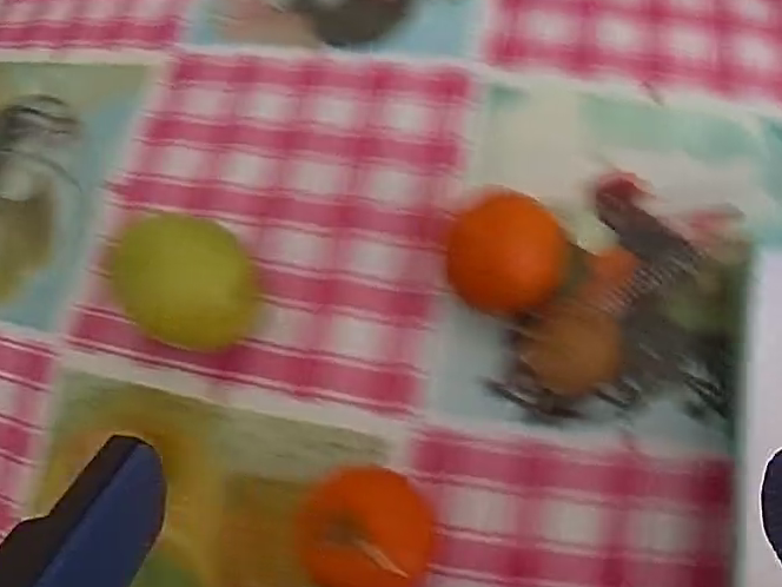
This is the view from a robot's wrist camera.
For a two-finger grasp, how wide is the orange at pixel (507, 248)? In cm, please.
Around 3.5 cm

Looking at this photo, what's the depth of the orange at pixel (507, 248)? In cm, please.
Around 19.8 cm

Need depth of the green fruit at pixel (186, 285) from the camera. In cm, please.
Around 19.2 cm

